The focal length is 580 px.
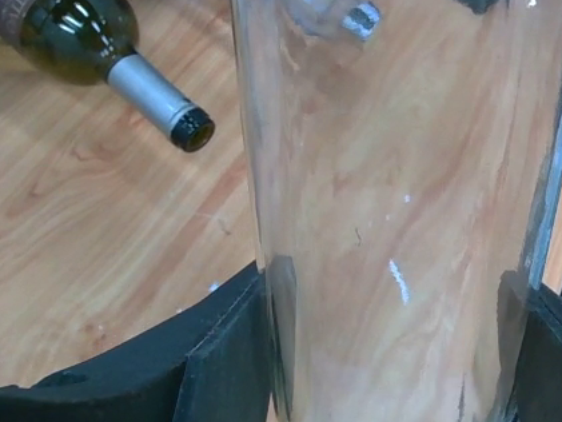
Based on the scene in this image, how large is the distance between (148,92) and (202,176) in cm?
9.5

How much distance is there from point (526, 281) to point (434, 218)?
2.7cm

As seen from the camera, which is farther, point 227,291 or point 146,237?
point 146,237

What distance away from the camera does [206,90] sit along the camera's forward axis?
492 mm

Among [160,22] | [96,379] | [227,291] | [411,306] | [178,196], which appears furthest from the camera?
[160,22]

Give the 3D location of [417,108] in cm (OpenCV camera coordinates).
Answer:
(2.0, -1.5, 8.1)

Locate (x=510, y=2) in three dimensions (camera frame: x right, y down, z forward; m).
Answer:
(0.031, -0.028, 0.073)

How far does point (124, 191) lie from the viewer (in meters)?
0.458

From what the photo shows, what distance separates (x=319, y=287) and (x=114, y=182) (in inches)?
15.00

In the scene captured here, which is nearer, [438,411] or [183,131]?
[438,411]

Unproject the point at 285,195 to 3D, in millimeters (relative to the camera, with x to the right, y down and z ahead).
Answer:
(1, -3, 98)

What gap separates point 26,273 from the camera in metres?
0.436

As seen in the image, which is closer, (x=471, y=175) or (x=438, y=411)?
(x=471, y=175)

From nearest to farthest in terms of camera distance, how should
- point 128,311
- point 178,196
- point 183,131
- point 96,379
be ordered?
point 96,379 < point 183,131 < point 128,311 < point 178,196

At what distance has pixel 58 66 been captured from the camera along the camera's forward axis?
0.398m

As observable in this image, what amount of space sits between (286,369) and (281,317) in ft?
0.042

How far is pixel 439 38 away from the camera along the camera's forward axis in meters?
0.076

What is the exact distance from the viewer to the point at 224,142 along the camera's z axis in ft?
1.555

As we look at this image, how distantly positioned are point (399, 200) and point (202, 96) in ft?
1.373

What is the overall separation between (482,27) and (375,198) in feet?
0.100

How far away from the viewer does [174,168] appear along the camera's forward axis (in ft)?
1.527

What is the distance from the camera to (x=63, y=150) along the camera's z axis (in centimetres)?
47.1

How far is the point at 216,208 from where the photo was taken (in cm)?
45.2
